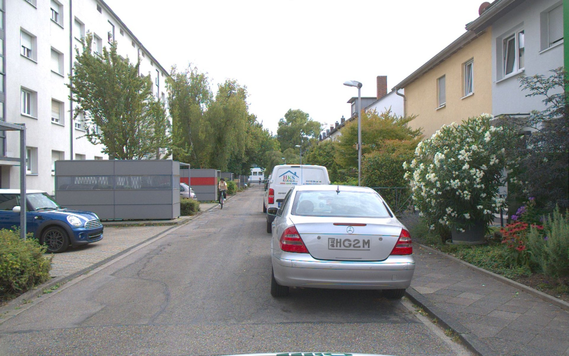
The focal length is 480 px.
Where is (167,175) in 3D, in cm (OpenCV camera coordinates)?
(-478, 2, 1880)

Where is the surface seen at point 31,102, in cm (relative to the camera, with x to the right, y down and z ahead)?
(-1359, -366, 2521)

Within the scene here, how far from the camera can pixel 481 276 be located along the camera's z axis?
7.21 metres

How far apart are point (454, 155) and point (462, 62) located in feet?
28.7

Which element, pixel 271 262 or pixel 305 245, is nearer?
pixel 305 245

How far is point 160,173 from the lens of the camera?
18818mm

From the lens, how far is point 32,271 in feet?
21.7

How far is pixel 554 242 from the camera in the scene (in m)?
6.03

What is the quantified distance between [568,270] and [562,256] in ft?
0.97

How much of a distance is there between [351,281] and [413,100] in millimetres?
19119

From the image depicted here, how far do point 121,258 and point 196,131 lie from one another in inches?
1591

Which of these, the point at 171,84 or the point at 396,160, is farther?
the point at 171,84

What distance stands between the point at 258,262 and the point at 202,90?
42.0 m

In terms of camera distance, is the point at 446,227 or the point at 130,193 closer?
the point at 446,227

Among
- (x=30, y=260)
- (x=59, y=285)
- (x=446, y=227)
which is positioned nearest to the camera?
(x=30, y=260)

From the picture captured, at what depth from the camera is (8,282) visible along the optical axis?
242 inches

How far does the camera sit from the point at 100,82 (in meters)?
21.9

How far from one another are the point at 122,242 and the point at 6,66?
47.4 feet

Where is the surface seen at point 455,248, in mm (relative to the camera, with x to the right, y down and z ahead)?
(3245, 1362, 9345)

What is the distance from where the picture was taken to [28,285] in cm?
668

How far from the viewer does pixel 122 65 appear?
21522 mm

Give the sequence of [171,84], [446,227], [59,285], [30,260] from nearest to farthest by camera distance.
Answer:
1. [30,260]
2. [59,285]
3. [446,227]
4. [171,84]

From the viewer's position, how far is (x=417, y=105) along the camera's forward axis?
22.7 m
